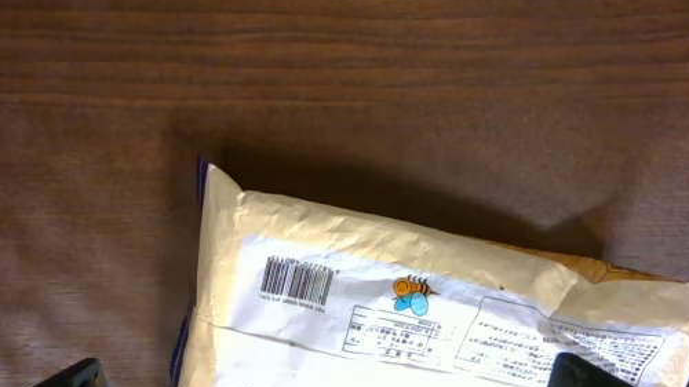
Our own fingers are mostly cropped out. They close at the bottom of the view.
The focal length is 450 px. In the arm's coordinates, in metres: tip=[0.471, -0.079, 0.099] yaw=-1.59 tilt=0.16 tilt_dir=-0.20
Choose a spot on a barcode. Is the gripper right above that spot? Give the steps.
Barcode: at (295, 278)
Spot straight below the gripper: (324, 258)
Gap right in the image ≈ -0.011 m
Gap up in the image ≈ -0.008 m
Image right, in the arm's axes = (cos(yaw), sin(yaw)) = (cos(-1.59), sin(-1.59)) = (-0.019, -1.000)
Image up, in the arm's axes = (-sin(yaw), cos(yaw)) = (1.000, -0.019)
Move = gap right · image right + gap up · image up = -0.011 · (-0.019, -1.000) + (-0.008) · (1.000, -0.019) = (-0.008, 0.011) m
Goal = tip + move = (0.471, -0.079) + (-0.008, 0.011) = (0.463, -0.068) m
Distance to move = √((-0.008)² + 0.011²) = 0.014 m
Lined up (within 0.02 m)? 0.014 < 0.02, so yes
